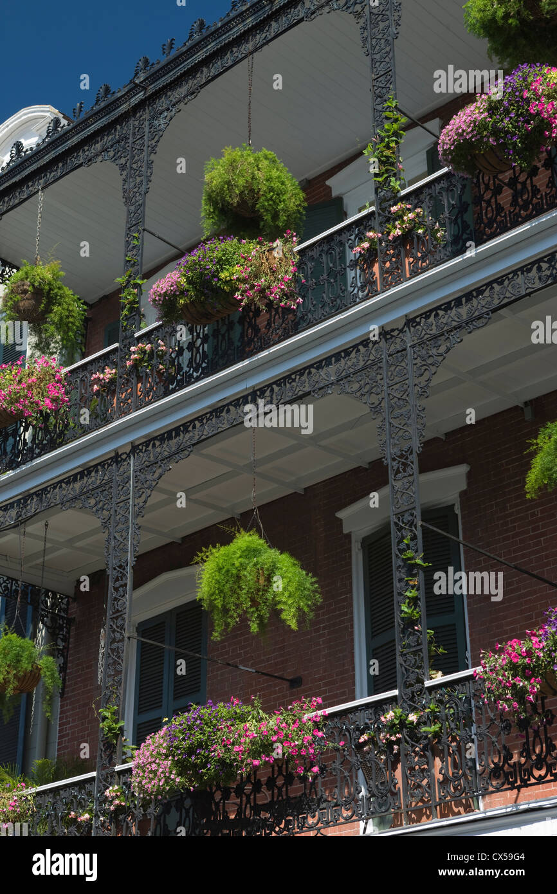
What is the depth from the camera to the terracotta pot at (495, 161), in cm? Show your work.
Edge pixels: (474, 162), (511, 162)
Physical size parallel to the image plane ~ 26.2 cm
Apparent size = 511 - 474 = 37 px
Focal length ~ 1210 px
Depth = focal length * physical size / apparent size = 1210 * 26.2 / 37 = 856.8 cm
